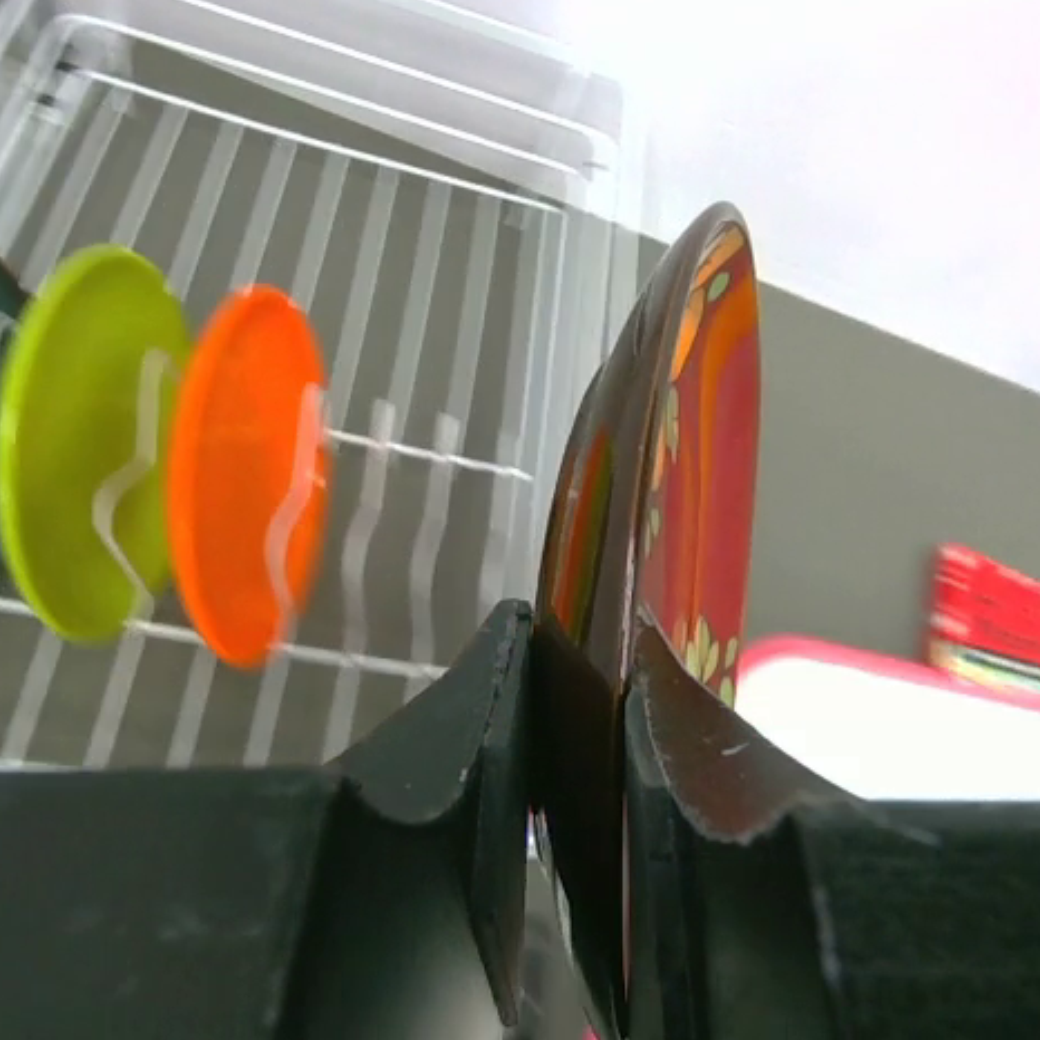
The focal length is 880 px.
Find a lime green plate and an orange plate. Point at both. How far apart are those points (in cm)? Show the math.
Lime green plate: pixel (106, 306), depth ≈ 32.0 cm
Orange plate: pixel (235, 463), depth ≈ 32.3 cm
Gap across the image ≈ 7.5 cm
Depth gap = 32.3 − 32.0 = 0.3 cm
Straight-line distance = √(gap across the image² + depth gap²) = √(7.5² + 0.3²) = 7.5 cm
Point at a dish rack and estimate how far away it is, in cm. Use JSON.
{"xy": [215, 126], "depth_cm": 51.0}
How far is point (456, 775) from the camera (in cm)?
7.6
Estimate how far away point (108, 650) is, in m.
0.378
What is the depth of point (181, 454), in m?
0.286
